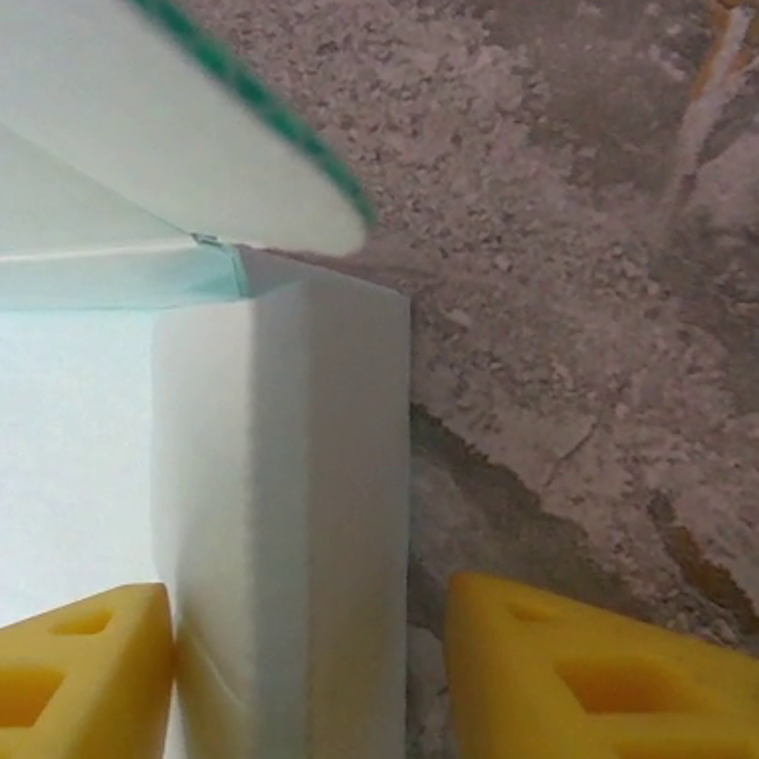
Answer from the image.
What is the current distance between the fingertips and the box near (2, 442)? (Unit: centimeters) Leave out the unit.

8.7

